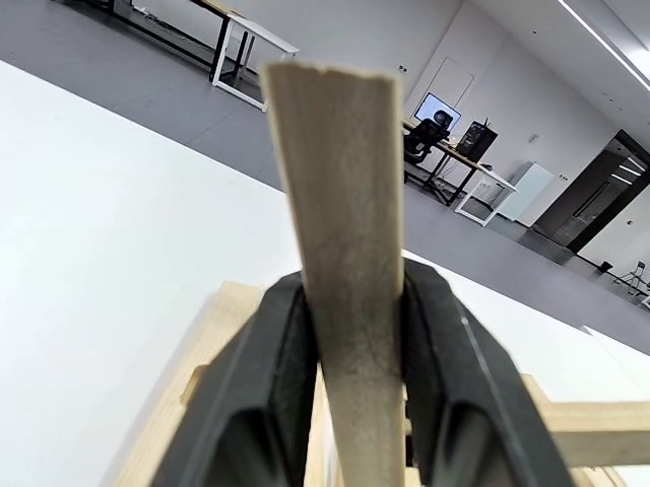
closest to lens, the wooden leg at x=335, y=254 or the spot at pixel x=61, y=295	the wooden leg at x=335, y=254
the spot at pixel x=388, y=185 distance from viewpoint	6 centimetres
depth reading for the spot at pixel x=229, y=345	6 centimetres
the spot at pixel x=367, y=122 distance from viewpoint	6 centimetres
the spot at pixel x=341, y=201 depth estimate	6 centimetres
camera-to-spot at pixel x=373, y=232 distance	7 centimetres
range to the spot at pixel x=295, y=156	6 centimetres
